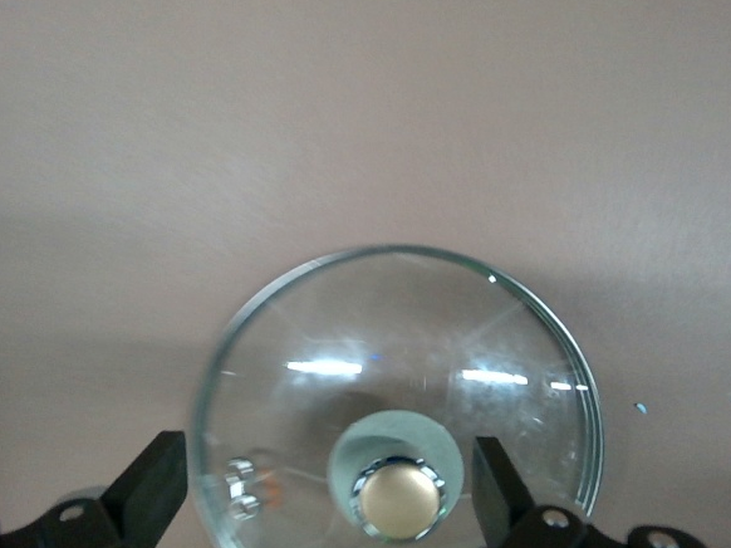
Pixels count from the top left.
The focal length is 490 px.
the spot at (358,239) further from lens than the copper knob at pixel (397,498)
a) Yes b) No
a
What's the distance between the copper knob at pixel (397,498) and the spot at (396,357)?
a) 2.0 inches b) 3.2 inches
b
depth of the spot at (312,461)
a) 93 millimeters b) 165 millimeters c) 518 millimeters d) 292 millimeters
d
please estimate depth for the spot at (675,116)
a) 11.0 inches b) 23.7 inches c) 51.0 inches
a
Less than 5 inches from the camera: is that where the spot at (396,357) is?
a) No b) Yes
a
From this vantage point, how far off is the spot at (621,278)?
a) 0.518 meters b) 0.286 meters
b
